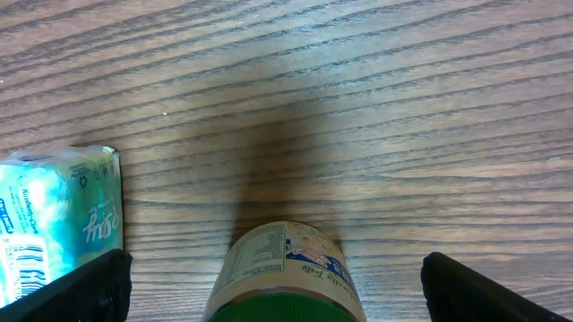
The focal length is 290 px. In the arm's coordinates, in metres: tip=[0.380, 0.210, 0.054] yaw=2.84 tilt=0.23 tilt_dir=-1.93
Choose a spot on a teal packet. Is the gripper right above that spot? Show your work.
Teal packet: pixel (60, 183)
Spot straight below the gripper: (282, 204)
Error right in the picture ≈ -0.082 m
Error up in the picture ≈ 0.023 m
Picture right, in the arm's axes = (cos(yaw), sin(yaw)) = (cos(2.84), sin(2.84)) = (-0.955, 0.297)
Picture up, in the arm's axes = (-sin(yaw), cos(yaw)) = (-0.297, -0.955)
Move = error right × picture right + error up × picture up = -0.082 × (-0.955, 0.297) + 0.023 × (-0.297, -0.955) = (0.071, -0.046) m
Target = tip + move = (0.380, 0.210) + (0.071, -0.046) = (0.451, 0.164) m
Distance to move = √(0.071² + (-0.046)²) = 0.085 m
Lined up (within 0.02 m)? 0.085 ≥ 0.02, so no
